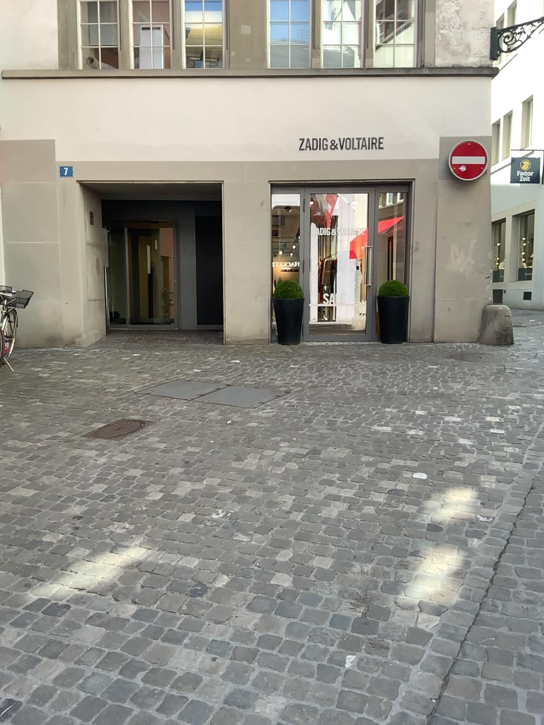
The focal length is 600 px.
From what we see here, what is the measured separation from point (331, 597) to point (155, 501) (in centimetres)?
133

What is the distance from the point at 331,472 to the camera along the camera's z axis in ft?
12.3

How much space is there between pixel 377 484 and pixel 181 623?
1633 millimetres

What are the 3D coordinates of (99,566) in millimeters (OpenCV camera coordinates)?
(-781, 925, 2703)

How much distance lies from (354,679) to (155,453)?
250 cm

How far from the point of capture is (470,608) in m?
2.33

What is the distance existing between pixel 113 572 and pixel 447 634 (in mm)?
1417

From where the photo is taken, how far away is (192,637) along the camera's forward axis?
7.21ft

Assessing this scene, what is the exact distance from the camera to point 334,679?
1.97m

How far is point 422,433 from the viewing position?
14.8 feet

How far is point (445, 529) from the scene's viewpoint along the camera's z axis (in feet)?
9.84

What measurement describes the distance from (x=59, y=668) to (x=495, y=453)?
3020 millimetres

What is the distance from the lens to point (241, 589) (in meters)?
2.50

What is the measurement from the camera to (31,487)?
3627 mm

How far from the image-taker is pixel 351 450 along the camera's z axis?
4.18 metres

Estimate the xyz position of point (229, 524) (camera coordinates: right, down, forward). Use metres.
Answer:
(-0.22, 0.84, 3.09)

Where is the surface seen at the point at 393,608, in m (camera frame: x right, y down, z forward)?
(0.47, 0.97, 2.34)
